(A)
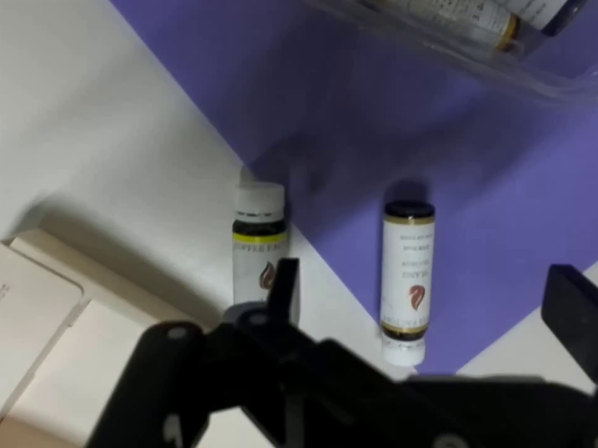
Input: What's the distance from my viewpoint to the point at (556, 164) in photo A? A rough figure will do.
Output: 0.23 meters
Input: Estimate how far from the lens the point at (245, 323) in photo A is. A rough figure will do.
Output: 0.11 meters
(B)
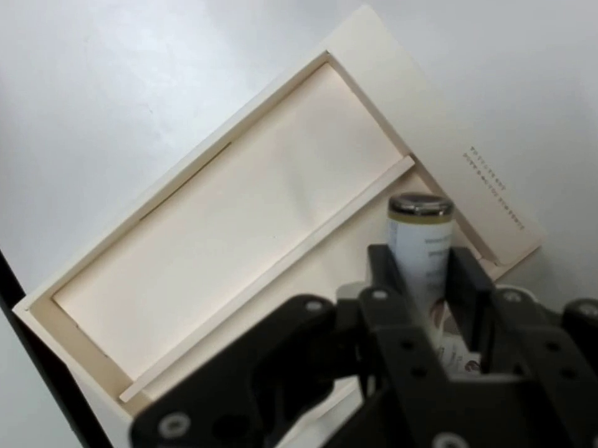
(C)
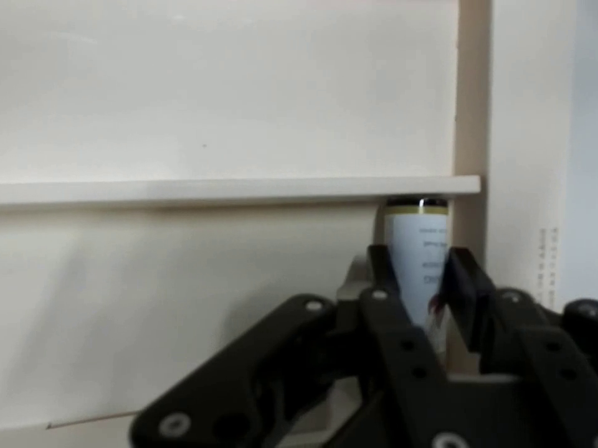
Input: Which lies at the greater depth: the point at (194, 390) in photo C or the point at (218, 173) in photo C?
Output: the point at (218, 173) in photo C
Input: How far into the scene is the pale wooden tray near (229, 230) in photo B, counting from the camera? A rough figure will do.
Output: 0.31 meters
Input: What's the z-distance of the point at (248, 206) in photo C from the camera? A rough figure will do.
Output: 0.18 meters
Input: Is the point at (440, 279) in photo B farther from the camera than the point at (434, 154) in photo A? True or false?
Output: false
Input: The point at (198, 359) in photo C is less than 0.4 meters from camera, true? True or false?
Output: true
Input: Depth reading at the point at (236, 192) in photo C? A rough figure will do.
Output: 0.16 meters
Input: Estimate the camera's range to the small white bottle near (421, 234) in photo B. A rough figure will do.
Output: 0.15 meters
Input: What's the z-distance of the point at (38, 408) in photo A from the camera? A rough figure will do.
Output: 0.22 meters
